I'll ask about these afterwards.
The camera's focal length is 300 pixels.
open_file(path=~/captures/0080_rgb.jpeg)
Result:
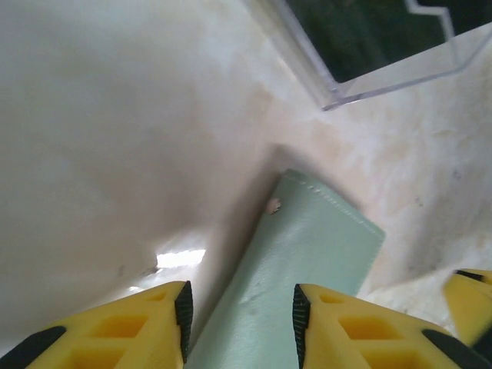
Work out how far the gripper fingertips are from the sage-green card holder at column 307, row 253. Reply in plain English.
42 mm.
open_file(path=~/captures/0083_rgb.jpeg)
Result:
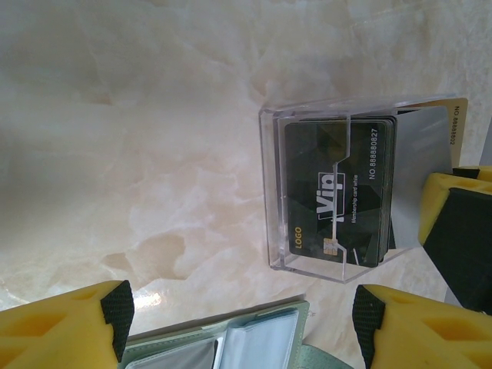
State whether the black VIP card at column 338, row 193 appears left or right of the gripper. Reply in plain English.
The black VIP card at column 338, row 193? right.
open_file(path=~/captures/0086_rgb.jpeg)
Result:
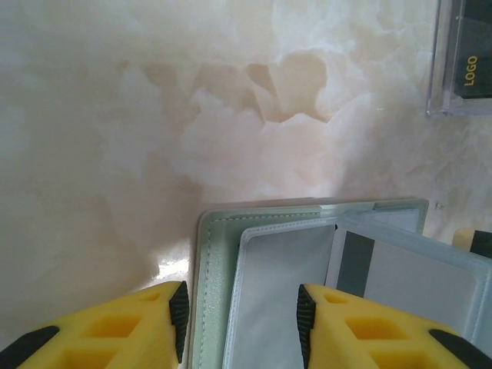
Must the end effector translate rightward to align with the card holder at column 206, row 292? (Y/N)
N
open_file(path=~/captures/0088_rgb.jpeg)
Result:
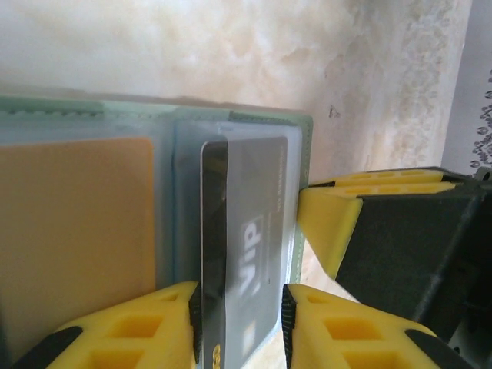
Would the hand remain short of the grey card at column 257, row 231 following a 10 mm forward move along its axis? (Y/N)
Y
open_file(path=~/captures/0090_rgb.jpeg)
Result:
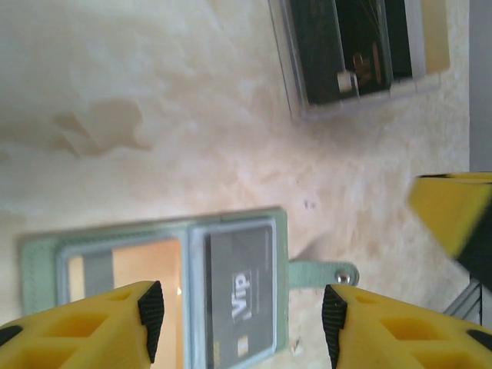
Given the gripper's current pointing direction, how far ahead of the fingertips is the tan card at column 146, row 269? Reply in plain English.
Still 48 mm.
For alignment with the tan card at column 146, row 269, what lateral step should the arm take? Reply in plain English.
48 mm left, more or less.
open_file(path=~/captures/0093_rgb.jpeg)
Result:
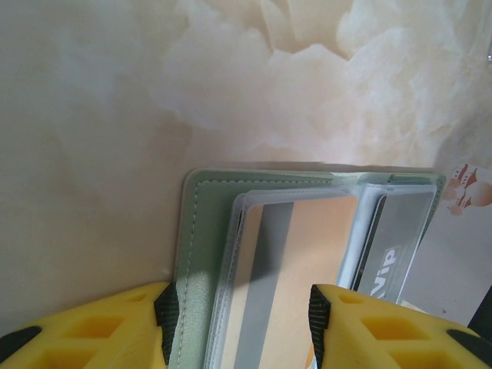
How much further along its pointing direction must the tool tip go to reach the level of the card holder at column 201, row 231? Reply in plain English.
Around 5 mm to go.
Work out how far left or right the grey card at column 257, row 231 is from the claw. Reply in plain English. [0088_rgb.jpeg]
Roughly 5 mm right.
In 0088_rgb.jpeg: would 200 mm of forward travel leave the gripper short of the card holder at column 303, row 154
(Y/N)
N
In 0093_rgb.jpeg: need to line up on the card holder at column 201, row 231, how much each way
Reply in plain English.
12 mm left and 21 mm up, then it's aligned.
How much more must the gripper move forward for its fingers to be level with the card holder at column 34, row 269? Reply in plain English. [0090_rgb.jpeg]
Estimated 30 mm.
